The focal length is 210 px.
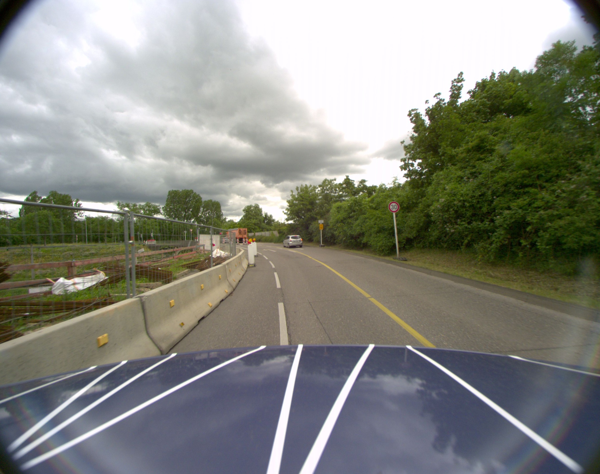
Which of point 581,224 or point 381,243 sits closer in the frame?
point 581,224

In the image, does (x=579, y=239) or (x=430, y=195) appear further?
(x=430, y=195)

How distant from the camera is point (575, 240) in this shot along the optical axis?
468cm

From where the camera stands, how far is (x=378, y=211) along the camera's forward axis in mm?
17223

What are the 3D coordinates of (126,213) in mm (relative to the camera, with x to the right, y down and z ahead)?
(-63479, -9242, 76417)

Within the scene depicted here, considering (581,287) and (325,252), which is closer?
(581,287)

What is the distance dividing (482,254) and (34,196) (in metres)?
112

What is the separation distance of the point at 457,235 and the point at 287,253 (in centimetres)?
1392

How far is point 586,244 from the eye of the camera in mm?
4527

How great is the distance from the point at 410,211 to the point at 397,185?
700cm

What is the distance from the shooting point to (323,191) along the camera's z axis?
104ft

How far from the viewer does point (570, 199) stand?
5110 mm

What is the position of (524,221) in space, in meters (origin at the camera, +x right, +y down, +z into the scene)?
(6.28, -0.50, 5.92)

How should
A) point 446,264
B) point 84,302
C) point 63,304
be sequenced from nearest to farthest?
point 63,304, point 84,302, point 446,264

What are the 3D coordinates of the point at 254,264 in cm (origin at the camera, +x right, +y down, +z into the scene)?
(-263, 144, 1186)

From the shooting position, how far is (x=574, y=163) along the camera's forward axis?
577 centimetres

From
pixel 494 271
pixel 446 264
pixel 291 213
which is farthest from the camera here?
pixel 291 213

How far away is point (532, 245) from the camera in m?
5.98

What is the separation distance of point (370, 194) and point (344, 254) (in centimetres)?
1390

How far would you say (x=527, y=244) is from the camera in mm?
5697

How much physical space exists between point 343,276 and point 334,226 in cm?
1231

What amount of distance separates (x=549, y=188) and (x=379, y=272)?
5.52 m

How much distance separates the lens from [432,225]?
391 inches
